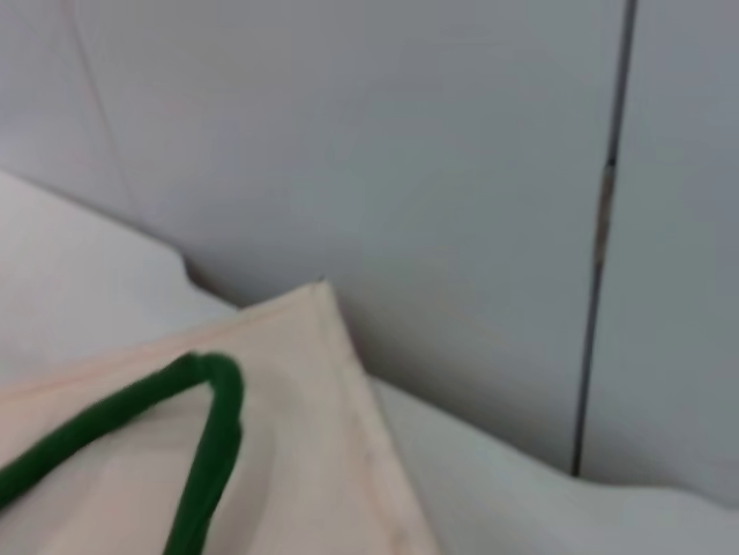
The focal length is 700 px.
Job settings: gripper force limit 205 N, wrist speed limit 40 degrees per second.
Report the depth value at the spot at 40,53. In inches, please. Number only.

20.9

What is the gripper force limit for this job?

The gripper force limit is 205 N.

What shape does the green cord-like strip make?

It bends sharply at the top, like an upside-down V.

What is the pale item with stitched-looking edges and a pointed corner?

It looks like a piece of cream or pale pink fabric, possibly a cloth bag.

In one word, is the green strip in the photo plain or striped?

Plain

Give the 3D distance separating the spot at 404,152 and the spot at 651,294. In inches, please. Number only.

5.3

